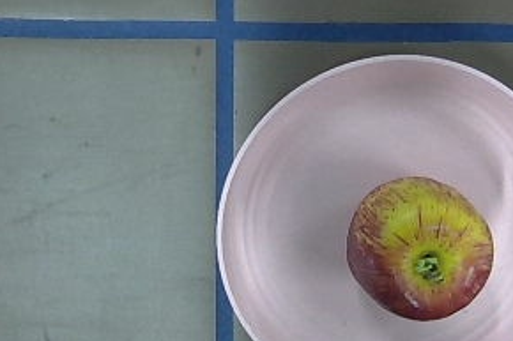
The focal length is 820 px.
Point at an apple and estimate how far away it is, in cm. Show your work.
Position in the image: (418, 248)
Opposite edges: (367, 196), (471, 300)
Size in the image = sqrt((471 - 367)**2 + (300 - 196)**2) = 147 px
Actual size ~ 7.3 cm
Distance from the camera = focal length * actual size / size in the image = 820 * 7.3 / 147 = 40.7 cm
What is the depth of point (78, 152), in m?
0.462
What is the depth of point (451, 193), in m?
0.410
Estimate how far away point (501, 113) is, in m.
0.444
